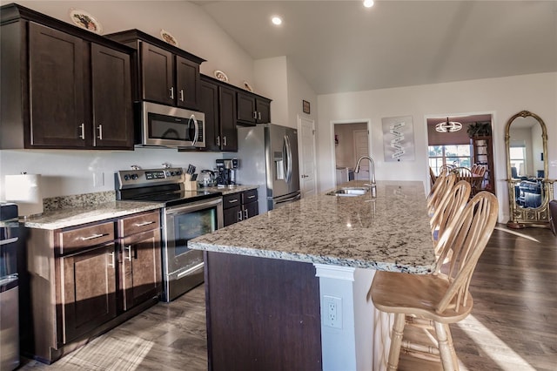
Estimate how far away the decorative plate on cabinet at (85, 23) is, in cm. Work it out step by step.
Endpoints: (69, 13), (101, 27)
Real size ≈ 29.1 cm
Size in pixels = sqrt((101 - 69)^2 + (27 - 13)^2) = 35 px
Focal length ≈ 310 px
Distance from the camera = focal length * real size / size in pixels = 310 * 29.1 / 35 = 257.7 cm
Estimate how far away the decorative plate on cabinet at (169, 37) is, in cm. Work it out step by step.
Endpoints: (159, 32), (177, 44)
Real size ≈ 24.2 cm
Size in pixels = sqrt((177 - 159)^2 + (44 - 32)^2) = 22 px
Distance from the camera = focal length * real size / size in pixels = 310 * 24.2 / 22 = 341.0 cm
